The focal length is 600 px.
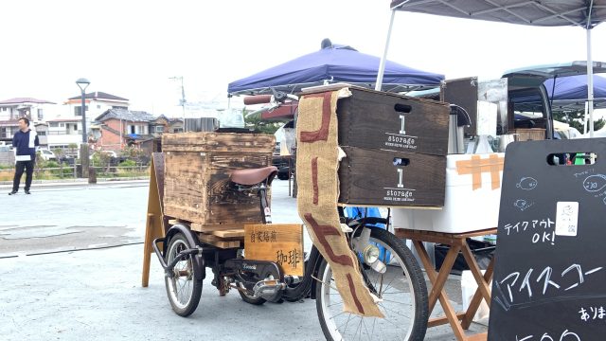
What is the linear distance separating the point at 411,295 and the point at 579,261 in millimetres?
1023

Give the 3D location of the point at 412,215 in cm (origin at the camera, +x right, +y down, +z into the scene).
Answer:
(62, 25, 340)

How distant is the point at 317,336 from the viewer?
389cm

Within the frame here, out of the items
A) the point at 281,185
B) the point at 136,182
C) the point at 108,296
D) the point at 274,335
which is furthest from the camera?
the point at 136,182

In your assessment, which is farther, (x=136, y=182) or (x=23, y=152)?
(x=136, y=182)

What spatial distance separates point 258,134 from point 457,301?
6.65 feet

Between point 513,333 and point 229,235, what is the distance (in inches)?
90.4

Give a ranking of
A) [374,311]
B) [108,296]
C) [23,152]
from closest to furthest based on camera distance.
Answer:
[374,311]
[108,296]
[23,152]

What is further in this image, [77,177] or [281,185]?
[77,177]

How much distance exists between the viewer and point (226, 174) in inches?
171

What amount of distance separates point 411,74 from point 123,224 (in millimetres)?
4952

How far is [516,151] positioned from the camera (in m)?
2.54

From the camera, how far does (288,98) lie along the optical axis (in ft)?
13.9

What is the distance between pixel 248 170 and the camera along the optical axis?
4301 mm

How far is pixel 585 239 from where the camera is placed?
2.21 metres

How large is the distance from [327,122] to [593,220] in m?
1.25

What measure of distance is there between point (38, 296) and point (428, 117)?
141 inches

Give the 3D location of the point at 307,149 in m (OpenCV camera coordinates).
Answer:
(0.02, -0.11, 3.08)

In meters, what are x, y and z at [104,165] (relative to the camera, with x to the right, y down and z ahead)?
(-10.13, -0.27, 30.69)

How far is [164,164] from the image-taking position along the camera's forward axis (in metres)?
4.96

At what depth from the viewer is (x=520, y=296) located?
7.80 ft

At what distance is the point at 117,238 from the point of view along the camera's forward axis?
7883mm

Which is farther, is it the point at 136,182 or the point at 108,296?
the point at 136,182
